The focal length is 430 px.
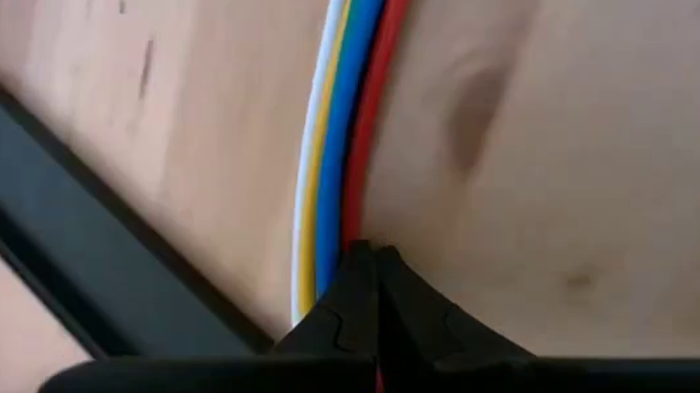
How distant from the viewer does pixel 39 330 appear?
0.537 feet

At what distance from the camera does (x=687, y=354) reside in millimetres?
84

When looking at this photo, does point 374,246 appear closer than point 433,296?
No

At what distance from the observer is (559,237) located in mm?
90

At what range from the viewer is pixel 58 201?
0.465ft

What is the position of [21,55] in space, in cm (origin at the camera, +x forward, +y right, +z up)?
(14.3, -11.4, 4.9)

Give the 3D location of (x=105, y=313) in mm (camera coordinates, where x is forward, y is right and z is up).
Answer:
(142, -83, -40)

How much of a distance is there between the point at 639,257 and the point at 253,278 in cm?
9.3

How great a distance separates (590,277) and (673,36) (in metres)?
0.05

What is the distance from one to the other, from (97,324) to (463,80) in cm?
14.1

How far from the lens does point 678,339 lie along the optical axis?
0.277 feet

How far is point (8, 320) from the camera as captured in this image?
17.1 centimetres

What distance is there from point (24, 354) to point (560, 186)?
0.679 feet

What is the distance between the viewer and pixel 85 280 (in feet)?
0.47

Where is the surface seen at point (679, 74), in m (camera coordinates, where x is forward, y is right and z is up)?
(0.078, 0.060, 0.022)

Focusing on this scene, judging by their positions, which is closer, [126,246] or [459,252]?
[459,252]

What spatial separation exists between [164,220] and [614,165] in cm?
11.9

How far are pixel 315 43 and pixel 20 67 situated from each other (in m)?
0.12

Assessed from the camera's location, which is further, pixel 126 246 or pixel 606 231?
pixel 126 246

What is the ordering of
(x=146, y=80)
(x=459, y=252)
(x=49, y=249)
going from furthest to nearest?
1. (x=49, y=249)
2. (x=146, y=80)
3. (x=459, y=252)

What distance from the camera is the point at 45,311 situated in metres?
0.16

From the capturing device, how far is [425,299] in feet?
0.25

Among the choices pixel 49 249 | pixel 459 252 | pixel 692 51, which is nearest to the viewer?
pixel 692 51
